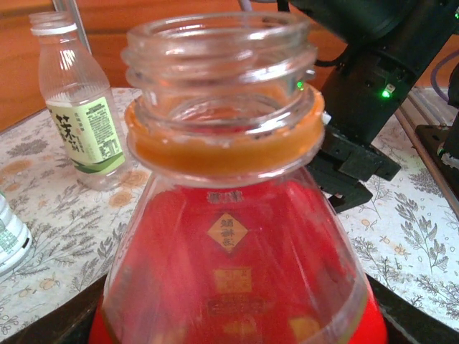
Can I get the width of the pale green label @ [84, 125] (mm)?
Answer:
61 mm
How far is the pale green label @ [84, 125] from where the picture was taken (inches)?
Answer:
11.9 in
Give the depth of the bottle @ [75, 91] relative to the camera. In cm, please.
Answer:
28.9 cm
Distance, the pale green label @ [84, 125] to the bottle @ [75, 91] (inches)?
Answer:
1.4 in
